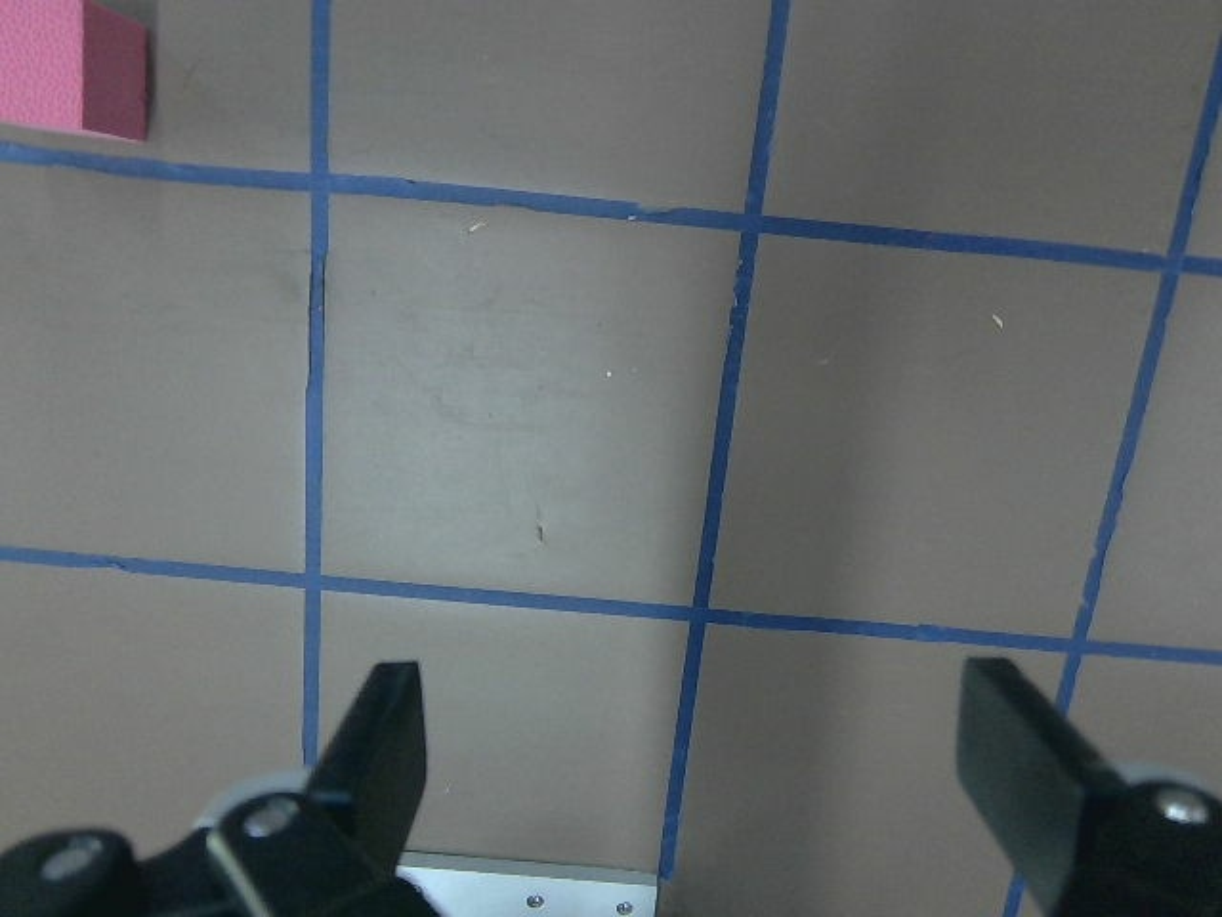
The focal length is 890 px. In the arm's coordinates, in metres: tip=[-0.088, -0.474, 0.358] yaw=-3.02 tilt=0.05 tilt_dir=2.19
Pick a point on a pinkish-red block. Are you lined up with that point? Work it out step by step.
Pinkish-red block: at (75, 69)
Spot straight below the gripper: (643, 361)
Error right in the image ≈ -0.269 m
Error up in the image ≈ 0.156 m
Image right, in the arm's axes = (cos(yaw), sin(yaw)) = (cos(-3.02), sin(-3.02)) = (-0.993, -0.121)
Image up, in the arm's axes = (-sin(yaw), cos(yaw)) = (0.121, -0.993)
Move = error right · image right + error up · image up = -0.269 · (-0.993, -0.121) + 0.156 · (0.121, -0.993) = (0.286, -0.122) m
Goal = tip + move = (-0.088, -0.474) + (0.286, -0.122) = (0.198, -0.596) m
Distance to move = √(0.286² + (-0.122)²) = 0.311 m
Lined up (within 0.02 m)? 0.311 ≥ 0.02, so no
